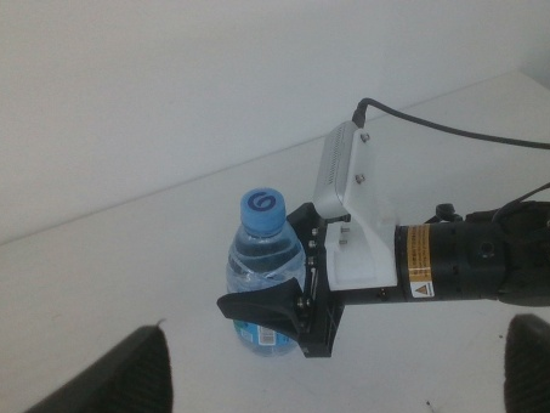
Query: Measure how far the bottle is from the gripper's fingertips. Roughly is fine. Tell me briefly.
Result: My estimate: 269 mm.
